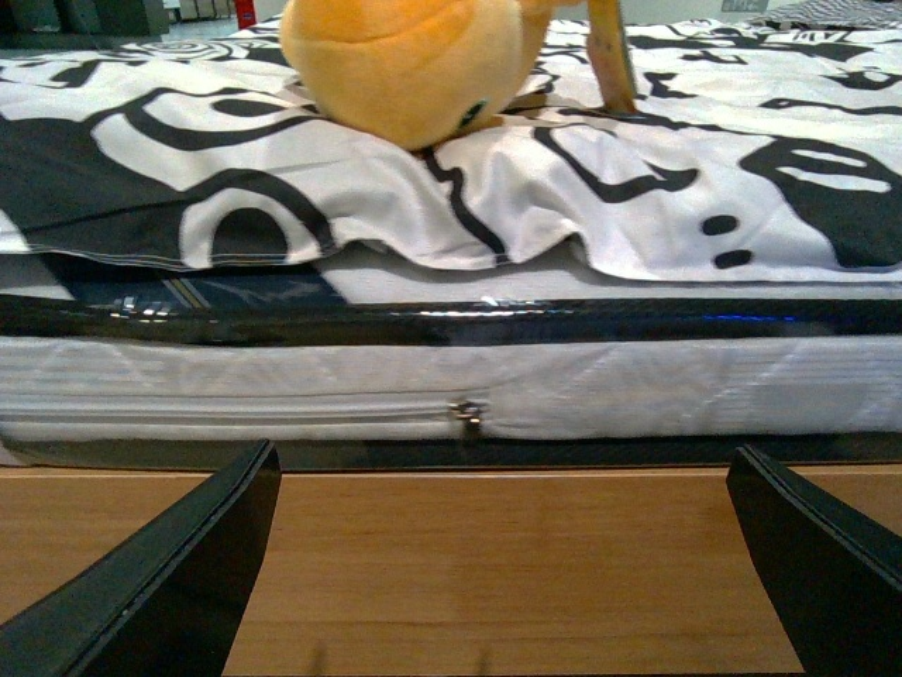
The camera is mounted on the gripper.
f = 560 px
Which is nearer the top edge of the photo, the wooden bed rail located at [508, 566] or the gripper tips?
The gripper tips.

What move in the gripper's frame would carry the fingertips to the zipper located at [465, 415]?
2 mm left / 76 mm down / 116 mm forward.

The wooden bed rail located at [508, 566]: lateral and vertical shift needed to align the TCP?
20 mm right / 162 mm down.

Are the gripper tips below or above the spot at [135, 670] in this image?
Above.

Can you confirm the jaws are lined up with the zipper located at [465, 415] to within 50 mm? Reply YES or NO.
NO.

